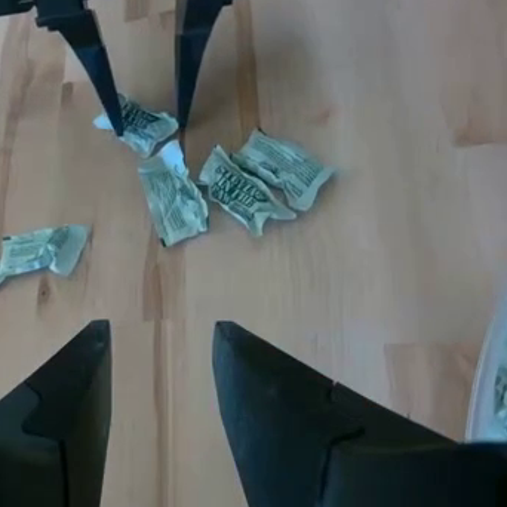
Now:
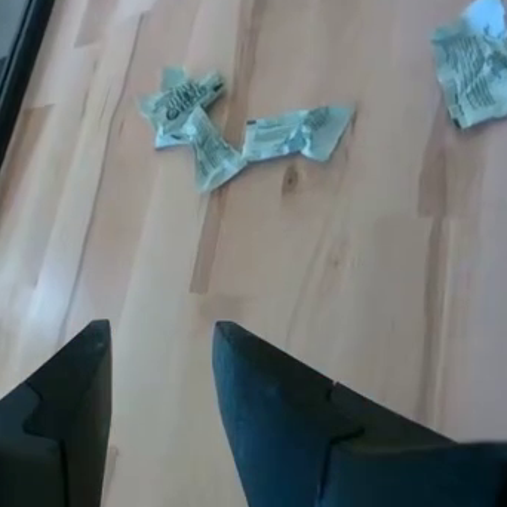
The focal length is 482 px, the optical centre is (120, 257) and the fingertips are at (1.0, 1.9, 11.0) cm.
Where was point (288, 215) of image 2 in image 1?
[43, 326]
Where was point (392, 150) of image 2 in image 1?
[120, 265]
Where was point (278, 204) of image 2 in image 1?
[34, 316]
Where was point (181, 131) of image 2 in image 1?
out of view
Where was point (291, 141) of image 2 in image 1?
[40, 257]
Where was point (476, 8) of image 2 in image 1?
[166, 150]
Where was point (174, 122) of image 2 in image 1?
out of view
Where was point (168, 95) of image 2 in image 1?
out of view
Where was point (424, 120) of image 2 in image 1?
[142, 239]
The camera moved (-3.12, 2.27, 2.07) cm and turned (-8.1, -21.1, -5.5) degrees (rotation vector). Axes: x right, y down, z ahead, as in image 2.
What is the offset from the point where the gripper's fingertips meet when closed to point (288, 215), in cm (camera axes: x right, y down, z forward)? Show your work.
Same point in image 1: (43, 326)
Lens distortion: small
With the camera's turn undone = (43, 326) rotated by (8.1, 21.1, 5.5) degrees = (220, 258)
Parallax in x = 220 - 288 = -68 px
Pixels from centre = 220 - 120 = 100 px
Depth = (focal length * move right - pixels from centre * move ahead) / parallax = (482 * (-3.12) - 100 * 2.07) / (-68) = (-1503.84 - 207) / (-68) = -1710.84 / (-68) = 25.2 cm
Right of the camera = (x - centre x) * depth / focal length = (288 - 120) * 25.2 / 482 = 8.8 cm
Down from the camera = (y - centre y) * depth / focal length = (215 - 257) * 25.2 / 482 = -2.2 cm
Offset = (right, down, depth) - fingertips = (8.8, -2.2, 25.2) - (1.0, 1.9, 11.0) = (7.8, -4.1, 14.2) cm
Would the fingertips close on that exact spot? no
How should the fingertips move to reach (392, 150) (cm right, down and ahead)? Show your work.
Same point in image 1: (120, 265)
Lens distortion: small
With the camera's turn undone = (120, 265) rotated by (8.1, 21.1, 5.5) degrees = (309, 203)
Parallax in x = 309 - 392 = -83 px
Pixels from centre = 309 - 120 = 189 px
Depth = (focal length * move right - pixels from centre * move ahead) / parallax = (482 * (-3.12) - 189 * 2.07) / (-83) = (-1503.84 - 391.23) / (-83) = -1895.07 / (-83) = 22.8 cm
Right of the camera = (x - centre x) * depth / focal length = (392 - 120) * 22.8 / 482 = 12.9 cm
Down from the camera = (y - centre y) * depth / focal length = (150 - 257) * 22.8 / 482 = -5.1 cm
Offset = (right, down, depth) - fingertips = (12.9, -5.1, 22.8) - (1.0, 1.9, 11.0) = (11.9, -7.0, 11.8) cm
Would the fingertips close on that exact spot? no
